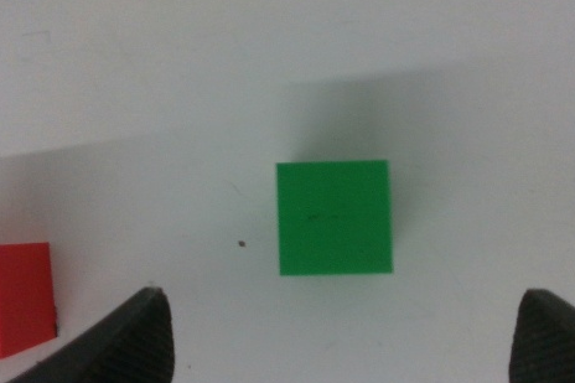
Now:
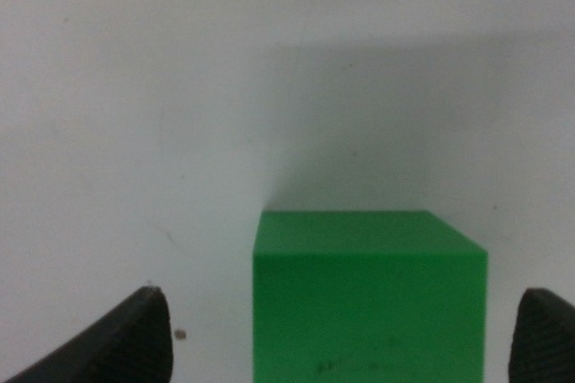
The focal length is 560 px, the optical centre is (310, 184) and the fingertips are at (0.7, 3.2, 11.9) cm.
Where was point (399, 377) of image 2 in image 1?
[349, 224]
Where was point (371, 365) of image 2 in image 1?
[333, 215]
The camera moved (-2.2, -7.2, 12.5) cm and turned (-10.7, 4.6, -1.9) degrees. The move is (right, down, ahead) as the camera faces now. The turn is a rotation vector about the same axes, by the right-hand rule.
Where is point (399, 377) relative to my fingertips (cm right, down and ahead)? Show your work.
Same point in image 1: (349, 224)
Lens distortion: small
Without the rotation = (349, 224) rotated by (10.7, -4.6, 1.9) degrees = (304, 120)
Shift in y = 120 - 377 = -257 px
Pixels from centre = 120 - 184 = -64 px
Depth = (focal length · move down - pixels from centre · move ahead) / shift = (560 · (-7.2) - (-64) · 12.5) / (-257) = (-4032 - (-800)) / (-257) = -3232 / (-257) = 12.6 cm
Right of the camera = (x - centre x) · depth / focal length = (399 - 310) · 12.6 / 560 = 2.0 cm
Down from the camera = (y - centre y) · depth / focal length = (377 - 184) · 12.6 / 560 = 4.3 cm
From the fingertips = (right, down, depth) - fingertips = (2.0, 4.3, 12.6) - (0.7, 3.2, 11.9) = (1.3, 1.1, 0.7) cm
Would the fingertips close on that exact spot? maybe
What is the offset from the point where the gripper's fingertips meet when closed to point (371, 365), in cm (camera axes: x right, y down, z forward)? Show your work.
Same point in image 1: (333, 215)
Lens distortion: small
Without the rotation = (333, 215) rotated by (10.7, -4.6, 1.9) degrees = (289, 110)
Shift in y = 110 - 365 = -255 px
Pixels from centre = 110 - 184 = -74 px
Depth = (focal length · move down - pixels from centre · move ahead) / shift = (560 · (-7.2) - (-74) · 12.5) / (-255) = (-4032 - (-925)) / (-255) = -3107 / (-255) = 12.2 cm
Right of the camera = (x - centre x) · depth / focal length = (371 - 310) · 12.2 / 560 = 1.3 cm
Down from the camera = (y - centre y) · depth / focal length = (365 - 184) · 12.2 / 560 = 3.9 cm
From the fingertips = (right, down, depth) - fingertips = (1.3, 3.9, 12.2) - (0.7, 3.2, 11.9) = (0.6, 0.7, 0.3) cm
Would the fingertips close on that exact spot? yes
